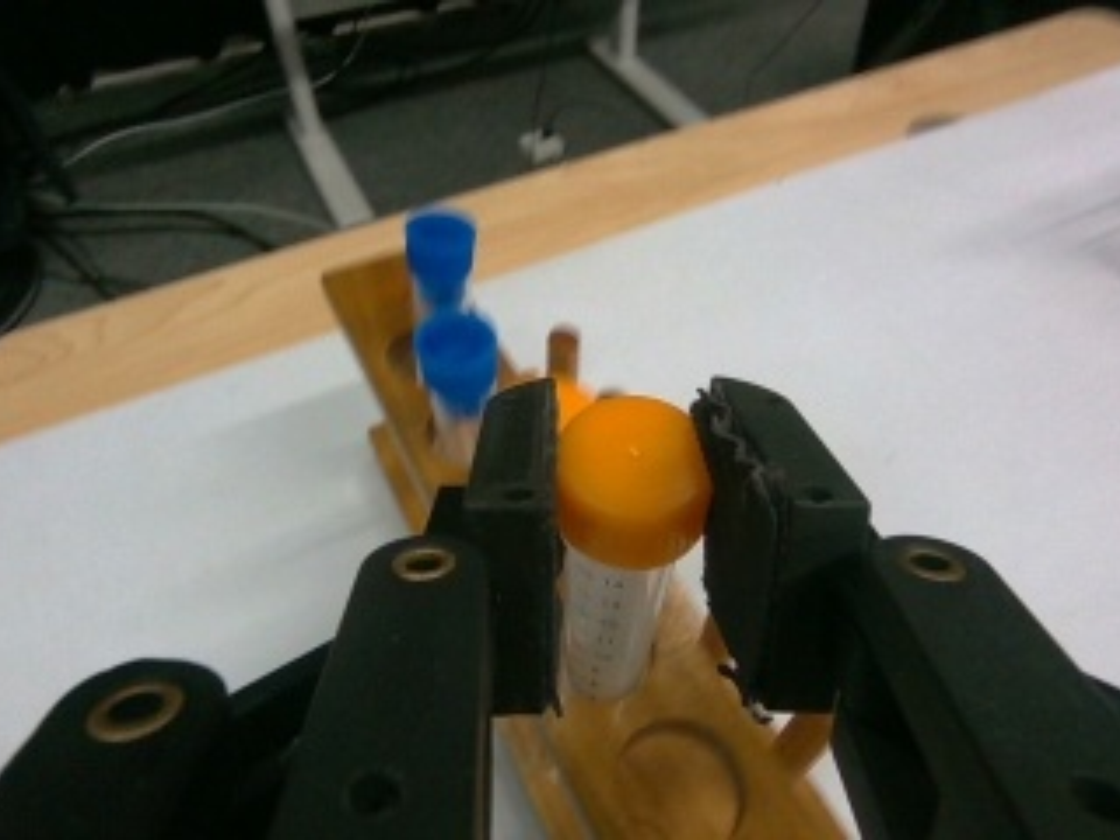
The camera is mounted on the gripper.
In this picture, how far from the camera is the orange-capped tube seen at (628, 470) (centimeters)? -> About 9.4 cm.
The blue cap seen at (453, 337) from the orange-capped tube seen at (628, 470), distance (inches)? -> About 2.7 in.
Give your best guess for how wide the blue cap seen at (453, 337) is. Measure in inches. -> About 0.6 in.
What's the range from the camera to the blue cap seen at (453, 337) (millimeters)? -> About 153 mm.
